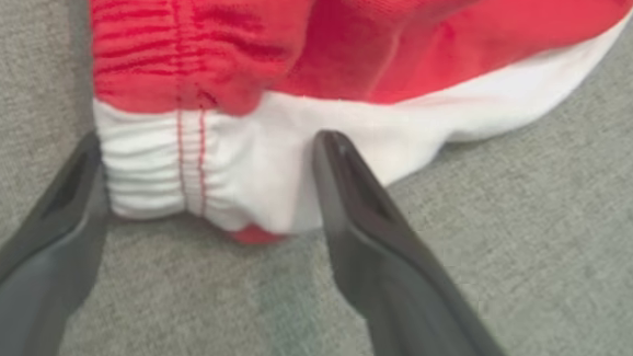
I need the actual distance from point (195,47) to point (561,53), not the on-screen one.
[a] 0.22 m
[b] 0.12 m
[b] 0.12 m
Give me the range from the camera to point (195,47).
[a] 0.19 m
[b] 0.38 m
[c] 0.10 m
[c] 0.10 m
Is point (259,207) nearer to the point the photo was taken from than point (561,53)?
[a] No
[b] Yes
[b] Yes
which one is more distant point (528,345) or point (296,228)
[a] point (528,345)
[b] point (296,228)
[a] point (528,345)
